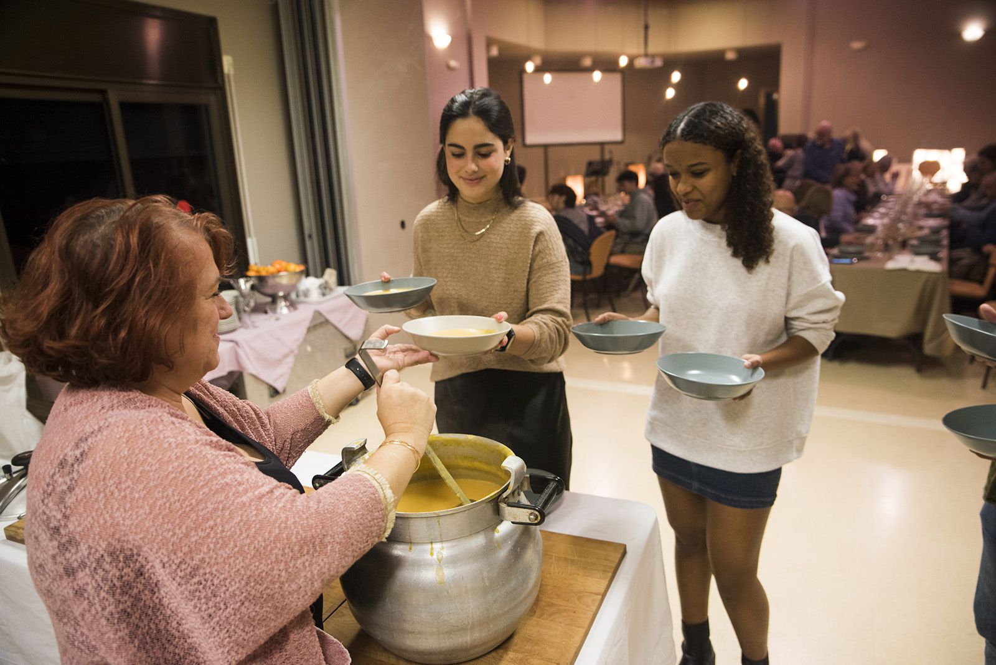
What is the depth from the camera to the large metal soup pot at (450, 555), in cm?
80.5
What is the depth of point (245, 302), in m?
3.350
